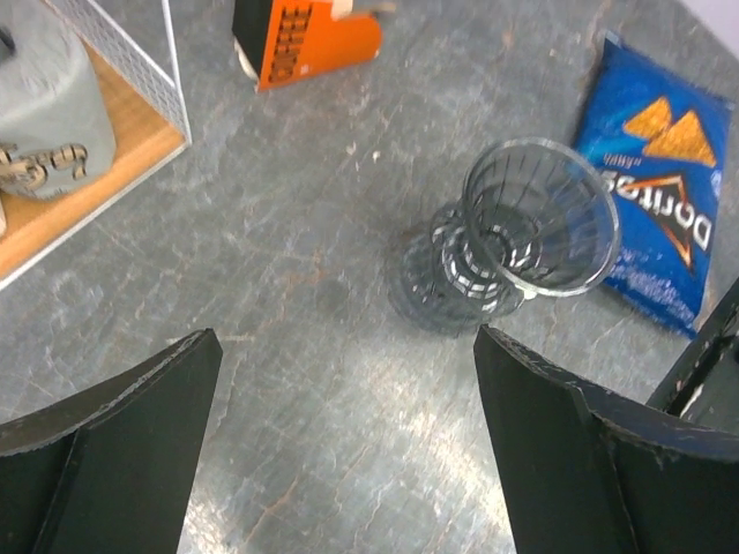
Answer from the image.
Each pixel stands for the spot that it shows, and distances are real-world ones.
the point at (233, 279) → the point at (329, 402) length: 13 cm
camera range to the point at (80, 290): 38 cm
the point at (271, 357) camera range: 41 cm
the point at (620, 359) range from camera: 49 cm
deeper of the point at (417, 65) and the point at (233, 279): the point at (417, 65)
measured distance the point at (620, 359) to the point at (271, 357): 34 cm
the point at (329, 402) distance from viewpoint: 41 cm
